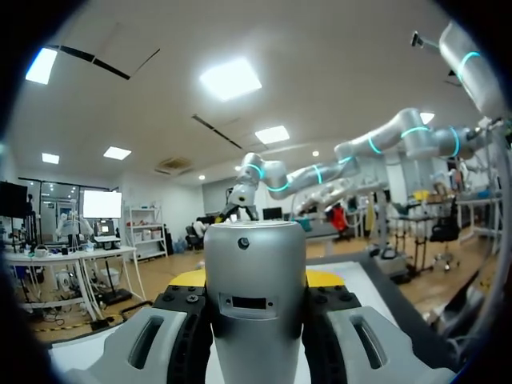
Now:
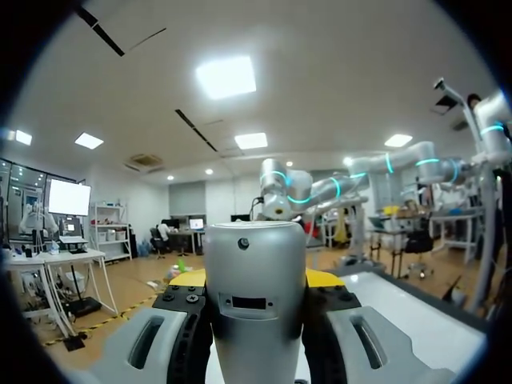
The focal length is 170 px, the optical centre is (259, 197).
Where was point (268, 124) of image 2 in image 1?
[282, 117]
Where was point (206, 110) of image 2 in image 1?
[221, 111]
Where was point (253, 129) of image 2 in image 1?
[270, 123]
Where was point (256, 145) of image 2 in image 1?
[278, 138]
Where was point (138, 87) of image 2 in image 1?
[152, 102]
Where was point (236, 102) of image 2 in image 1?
[247, 100]
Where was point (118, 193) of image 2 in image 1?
[151, 196]
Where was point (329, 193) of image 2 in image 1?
[309, 180]
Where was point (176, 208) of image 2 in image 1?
[210, 206]
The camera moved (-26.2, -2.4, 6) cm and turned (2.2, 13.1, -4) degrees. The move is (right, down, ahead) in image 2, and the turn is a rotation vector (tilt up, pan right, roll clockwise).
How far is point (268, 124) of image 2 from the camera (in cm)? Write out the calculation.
Same point in image 1: (282, 117)
Lens distortion: too large to triangulate
Estimated depth ≈ 278.9 cm
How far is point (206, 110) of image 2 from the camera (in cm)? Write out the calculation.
Same point in image 1: (221, 111)
Lens distortion: too large to triangulate
Estimated depth ≈ 219.5 cm
